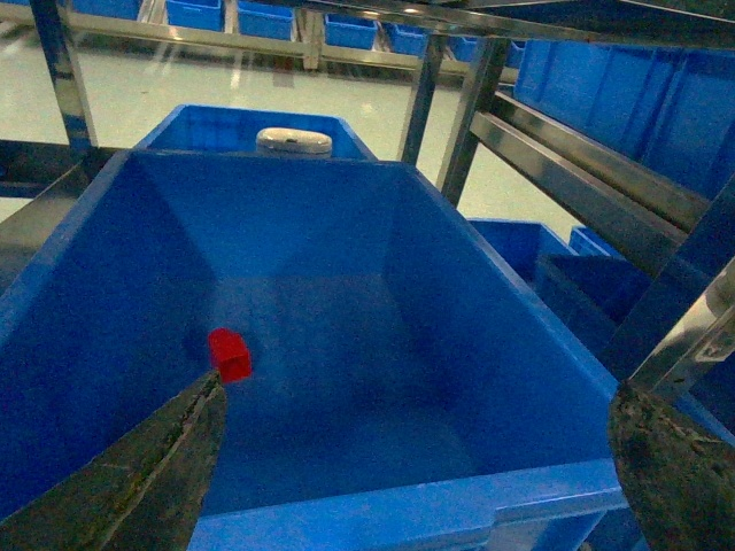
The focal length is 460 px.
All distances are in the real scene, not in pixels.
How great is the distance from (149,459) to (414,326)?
0.502 metres

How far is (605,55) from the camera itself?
0.774 meters

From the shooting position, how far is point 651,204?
552 millimetres

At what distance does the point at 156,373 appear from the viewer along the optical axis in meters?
0.462

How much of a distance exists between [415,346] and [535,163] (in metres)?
0.396

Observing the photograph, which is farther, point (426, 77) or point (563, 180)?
point (426, 77)

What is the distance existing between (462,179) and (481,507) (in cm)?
93.2

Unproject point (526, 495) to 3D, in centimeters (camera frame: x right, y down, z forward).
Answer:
(6.5, 9.1, 20.0)

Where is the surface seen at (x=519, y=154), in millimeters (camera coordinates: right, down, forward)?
(248, -231, 798)

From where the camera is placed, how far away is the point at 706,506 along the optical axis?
7.5 centimetres

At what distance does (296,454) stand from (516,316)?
0.227 metres

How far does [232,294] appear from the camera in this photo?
0.597 meters

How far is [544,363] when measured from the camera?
32.3 cm

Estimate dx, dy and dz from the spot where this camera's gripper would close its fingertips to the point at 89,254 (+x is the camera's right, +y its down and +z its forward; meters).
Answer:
(-0.238, -0.049, 0.263)

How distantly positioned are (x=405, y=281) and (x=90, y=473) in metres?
0.534

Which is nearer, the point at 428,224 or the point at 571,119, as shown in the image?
the point at 428,224

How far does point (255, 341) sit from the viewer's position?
20.74 inches

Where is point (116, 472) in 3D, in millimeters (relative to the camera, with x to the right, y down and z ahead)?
(-39, 28, 68)

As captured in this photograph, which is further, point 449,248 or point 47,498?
point 449,248

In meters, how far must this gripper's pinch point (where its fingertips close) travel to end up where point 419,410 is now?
0.387

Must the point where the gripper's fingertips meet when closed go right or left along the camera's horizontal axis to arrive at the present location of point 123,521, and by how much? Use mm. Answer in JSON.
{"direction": "left", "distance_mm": 46}

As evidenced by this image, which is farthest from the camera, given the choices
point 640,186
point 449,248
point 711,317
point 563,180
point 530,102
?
point 530,102

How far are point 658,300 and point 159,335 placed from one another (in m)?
0.493

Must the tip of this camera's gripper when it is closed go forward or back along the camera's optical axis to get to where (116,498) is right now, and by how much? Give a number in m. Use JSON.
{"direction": "back", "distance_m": 0.036}

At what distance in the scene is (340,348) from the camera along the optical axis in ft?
1.770

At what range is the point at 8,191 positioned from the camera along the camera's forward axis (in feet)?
2.943

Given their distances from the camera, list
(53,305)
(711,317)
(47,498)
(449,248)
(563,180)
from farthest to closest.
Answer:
(563,180)
(449,248)
(711,317)
(53,305)
(47,498)
